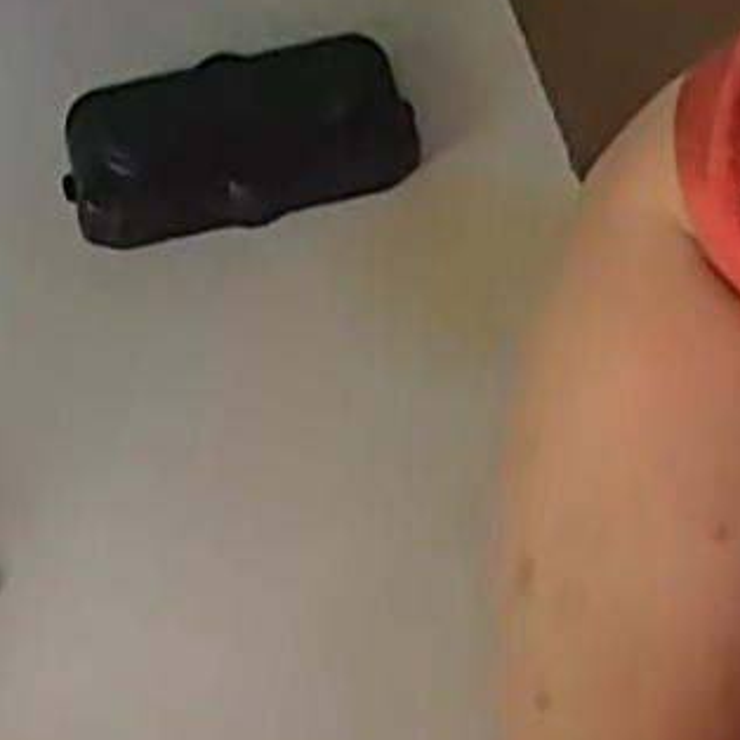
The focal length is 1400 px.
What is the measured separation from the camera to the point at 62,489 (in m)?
0.408

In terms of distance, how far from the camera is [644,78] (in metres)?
1.183

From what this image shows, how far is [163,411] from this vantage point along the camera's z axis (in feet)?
1.379

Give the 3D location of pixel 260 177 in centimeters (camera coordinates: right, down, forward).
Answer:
(-3.4, -5.8, 44.2)

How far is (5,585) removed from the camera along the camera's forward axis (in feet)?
1.306

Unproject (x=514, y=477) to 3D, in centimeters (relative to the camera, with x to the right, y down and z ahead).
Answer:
(3.8, 2.9, 37.3)

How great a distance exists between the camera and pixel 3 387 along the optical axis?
42.3 cm

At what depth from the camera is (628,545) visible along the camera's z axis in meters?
0.348

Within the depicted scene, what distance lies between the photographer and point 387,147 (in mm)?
454

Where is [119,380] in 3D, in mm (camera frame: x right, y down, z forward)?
(-77, 4, 428)

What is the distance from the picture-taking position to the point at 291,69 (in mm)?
454

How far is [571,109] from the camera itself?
1188 millimetres
